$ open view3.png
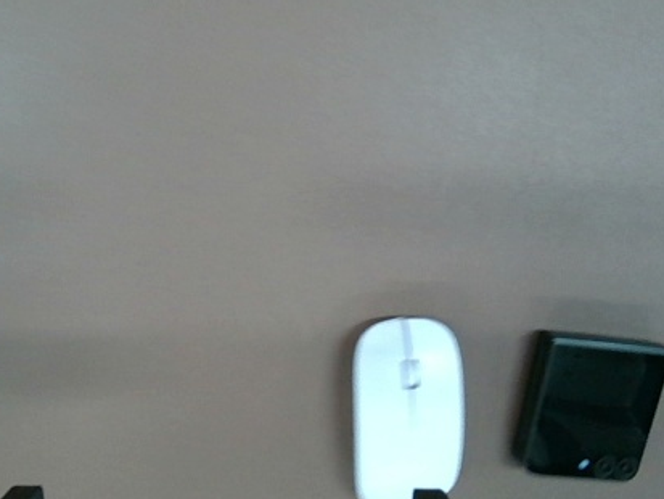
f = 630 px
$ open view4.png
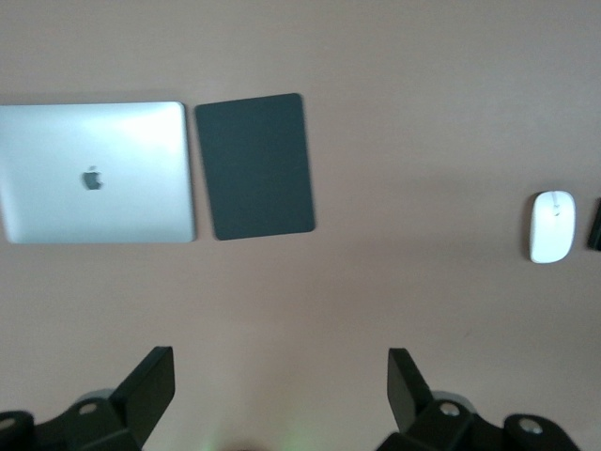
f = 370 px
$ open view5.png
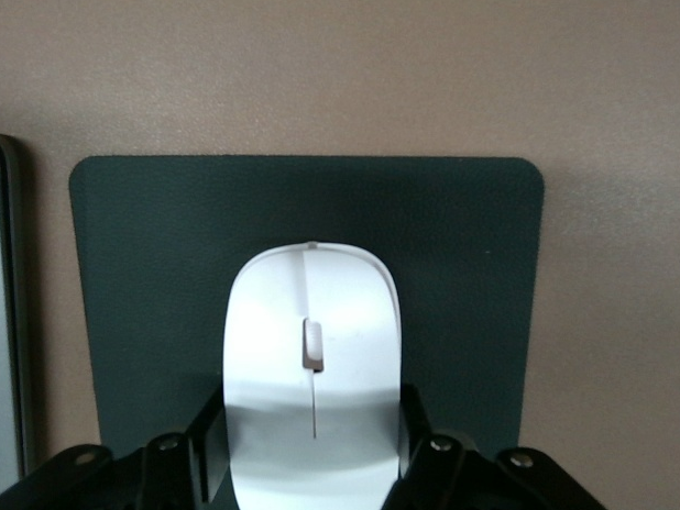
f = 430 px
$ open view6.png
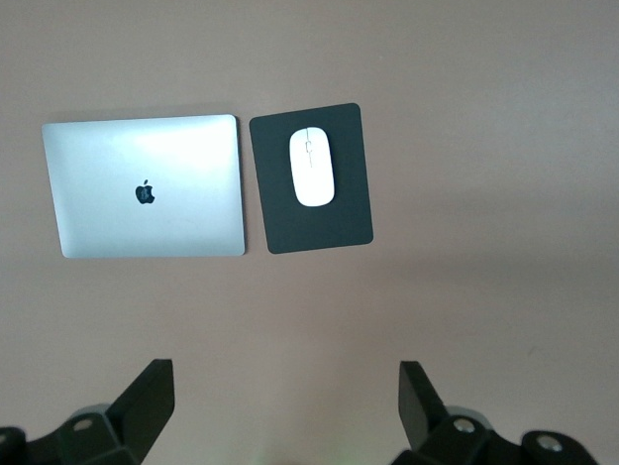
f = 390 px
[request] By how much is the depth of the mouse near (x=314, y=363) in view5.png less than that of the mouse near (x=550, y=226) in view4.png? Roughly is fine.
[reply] 41 centimetres
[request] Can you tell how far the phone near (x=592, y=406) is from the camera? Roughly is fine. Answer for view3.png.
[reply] 37 centimetres
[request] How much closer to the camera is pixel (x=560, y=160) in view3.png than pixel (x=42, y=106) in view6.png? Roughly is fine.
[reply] 24 centimetres
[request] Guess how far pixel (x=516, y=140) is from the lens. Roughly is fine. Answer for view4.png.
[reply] 54 centimetres
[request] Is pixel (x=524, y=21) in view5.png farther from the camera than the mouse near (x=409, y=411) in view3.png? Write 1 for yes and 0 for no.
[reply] 0
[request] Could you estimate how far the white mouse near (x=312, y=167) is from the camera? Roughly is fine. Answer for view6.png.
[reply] 56 centimetres
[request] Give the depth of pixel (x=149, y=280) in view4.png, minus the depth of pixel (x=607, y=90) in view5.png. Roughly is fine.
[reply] 46 centimetres
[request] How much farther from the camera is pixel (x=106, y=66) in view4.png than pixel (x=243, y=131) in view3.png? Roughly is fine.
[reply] 21 centimetres
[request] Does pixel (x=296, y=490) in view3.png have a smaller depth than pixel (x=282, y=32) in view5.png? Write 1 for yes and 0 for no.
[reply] 0
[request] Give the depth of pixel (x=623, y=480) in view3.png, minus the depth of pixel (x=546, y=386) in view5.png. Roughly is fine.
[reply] 22 centimetres
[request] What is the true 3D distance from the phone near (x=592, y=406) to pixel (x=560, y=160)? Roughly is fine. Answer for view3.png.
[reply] 14 centimetres
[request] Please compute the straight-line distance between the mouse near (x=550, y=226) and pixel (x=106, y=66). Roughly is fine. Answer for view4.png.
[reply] 70 centimetres
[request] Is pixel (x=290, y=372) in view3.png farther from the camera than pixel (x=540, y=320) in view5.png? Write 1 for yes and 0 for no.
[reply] 1
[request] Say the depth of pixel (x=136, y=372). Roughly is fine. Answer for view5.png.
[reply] 16 centimetres
